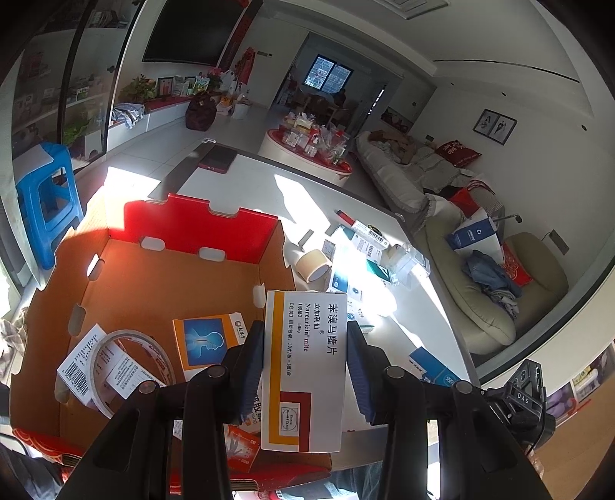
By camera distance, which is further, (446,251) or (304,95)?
(304,95)

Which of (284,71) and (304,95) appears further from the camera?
(304,95)

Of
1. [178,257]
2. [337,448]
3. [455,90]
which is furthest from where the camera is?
[455,90]

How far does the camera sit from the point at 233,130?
2.479 m

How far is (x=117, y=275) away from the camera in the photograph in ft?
0.756

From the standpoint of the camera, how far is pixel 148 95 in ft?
3.988

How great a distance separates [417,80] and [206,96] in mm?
4447

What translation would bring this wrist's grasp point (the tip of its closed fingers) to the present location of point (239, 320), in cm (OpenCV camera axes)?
(-7.0, 2.6, 11.4)

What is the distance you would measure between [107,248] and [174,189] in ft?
0.651

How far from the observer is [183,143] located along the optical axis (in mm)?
1733

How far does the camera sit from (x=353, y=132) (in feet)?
17.057

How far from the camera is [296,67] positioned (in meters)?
4.331

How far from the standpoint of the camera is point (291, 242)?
17.27 inches

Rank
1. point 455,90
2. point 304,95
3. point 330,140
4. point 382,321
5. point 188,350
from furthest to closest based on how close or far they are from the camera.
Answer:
1. point 304,95
2. point 455,90
3. point 330,140
4. point 382,321
5. point 188,350

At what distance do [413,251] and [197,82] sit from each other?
10.275 ft

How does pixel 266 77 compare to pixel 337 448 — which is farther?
pixel 266 77

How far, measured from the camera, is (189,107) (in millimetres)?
1920

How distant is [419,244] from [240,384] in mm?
1661

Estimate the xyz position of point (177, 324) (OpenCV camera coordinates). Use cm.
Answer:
(-12.7, 6.0, 20.7)

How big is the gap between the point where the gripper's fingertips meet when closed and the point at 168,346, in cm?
17.4

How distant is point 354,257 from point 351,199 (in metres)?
0.377

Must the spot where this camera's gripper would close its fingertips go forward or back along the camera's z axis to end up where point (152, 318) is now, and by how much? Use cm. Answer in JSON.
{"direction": "forward", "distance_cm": 9.3}

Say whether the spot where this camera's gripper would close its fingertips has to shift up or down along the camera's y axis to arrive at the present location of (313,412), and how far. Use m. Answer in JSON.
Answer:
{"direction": "down", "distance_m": 0.033}

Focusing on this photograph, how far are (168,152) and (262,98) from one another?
385.4 cm

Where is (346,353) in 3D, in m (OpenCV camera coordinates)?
(0.021, 0.043, 0.107)

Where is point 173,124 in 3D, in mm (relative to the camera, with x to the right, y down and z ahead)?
(-1409, -1508, 1927)

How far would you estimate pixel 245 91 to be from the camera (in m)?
3.039
